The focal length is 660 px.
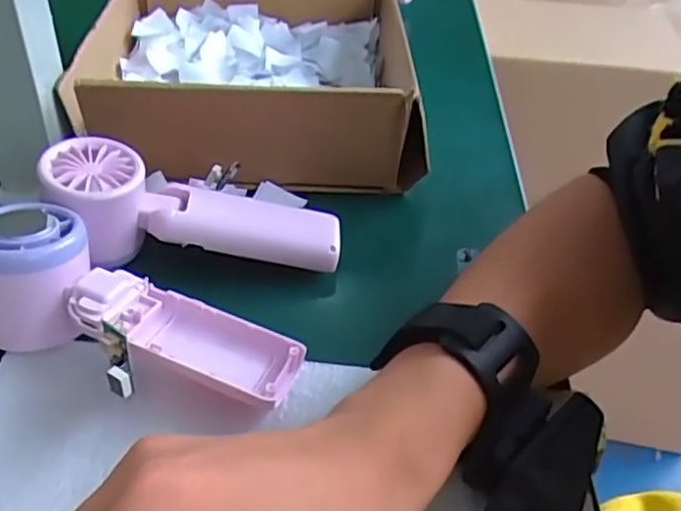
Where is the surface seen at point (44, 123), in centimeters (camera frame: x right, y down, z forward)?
(-17.5, -7.8, 38.5)

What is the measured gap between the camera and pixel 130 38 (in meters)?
0.502

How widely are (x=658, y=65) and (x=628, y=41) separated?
128 mm

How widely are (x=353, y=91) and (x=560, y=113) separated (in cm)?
93.5

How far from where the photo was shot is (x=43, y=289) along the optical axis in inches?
11.77

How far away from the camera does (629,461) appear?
3.823ft

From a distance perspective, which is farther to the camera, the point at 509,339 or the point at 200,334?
the point at 200,334

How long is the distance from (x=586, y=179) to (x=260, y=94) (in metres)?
0.185

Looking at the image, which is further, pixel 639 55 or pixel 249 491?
pixel 639 55

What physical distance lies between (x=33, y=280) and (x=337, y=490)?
0.592ft

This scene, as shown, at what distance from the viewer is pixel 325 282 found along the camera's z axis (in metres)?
0.380

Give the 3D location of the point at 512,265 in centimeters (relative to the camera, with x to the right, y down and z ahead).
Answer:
(7.9, 0.5, 31.1)

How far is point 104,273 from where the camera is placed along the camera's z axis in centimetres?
31.5

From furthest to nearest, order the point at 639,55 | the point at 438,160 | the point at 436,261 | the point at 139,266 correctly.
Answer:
the point at 639,55, the point at 438,160, the point at 436,261, the point at 139,266

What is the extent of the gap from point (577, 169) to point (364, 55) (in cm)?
99.7

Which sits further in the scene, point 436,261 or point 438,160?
point 438,160

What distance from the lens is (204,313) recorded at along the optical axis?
0.318 m

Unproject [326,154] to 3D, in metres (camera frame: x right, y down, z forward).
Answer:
(-0.009, -0.063, 0.416)

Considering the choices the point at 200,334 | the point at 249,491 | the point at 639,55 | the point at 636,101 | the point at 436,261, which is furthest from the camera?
the point at 636,101

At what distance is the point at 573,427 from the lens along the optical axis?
0.273 metres

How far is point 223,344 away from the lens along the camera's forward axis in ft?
1.027

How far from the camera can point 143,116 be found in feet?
1.296

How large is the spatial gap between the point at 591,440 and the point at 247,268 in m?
0.196
